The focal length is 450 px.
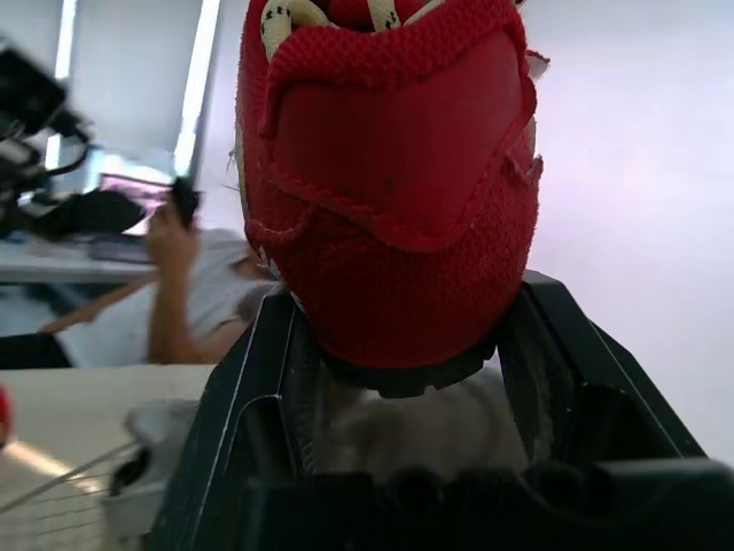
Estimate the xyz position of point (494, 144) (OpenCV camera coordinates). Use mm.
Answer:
(19, -18, 63)

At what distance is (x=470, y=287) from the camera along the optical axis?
6.9 cm

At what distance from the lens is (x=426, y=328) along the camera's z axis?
0.240ft

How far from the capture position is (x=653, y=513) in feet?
0.169

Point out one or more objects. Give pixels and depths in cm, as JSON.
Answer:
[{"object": "red shoe", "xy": [390, 172], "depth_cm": 6.0}]

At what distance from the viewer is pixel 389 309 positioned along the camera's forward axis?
2.74 inches

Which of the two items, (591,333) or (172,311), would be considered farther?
(172,311)

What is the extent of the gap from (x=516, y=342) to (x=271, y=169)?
0.166 ft

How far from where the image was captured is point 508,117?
64 millimetres

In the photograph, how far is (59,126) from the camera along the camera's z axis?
320 millimetres

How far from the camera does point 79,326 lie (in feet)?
3.216

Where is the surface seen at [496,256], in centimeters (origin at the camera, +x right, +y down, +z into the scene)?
(2.0, -0.3, 6.8)

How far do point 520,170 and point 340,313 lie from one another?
0.115ft

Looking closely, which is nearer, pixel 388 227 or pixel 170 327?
pixel 388 227

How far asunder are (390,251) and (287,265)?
16mm

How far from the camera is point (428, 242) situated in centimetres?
6.2

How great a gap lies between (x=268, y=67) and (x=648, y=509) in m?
0.074
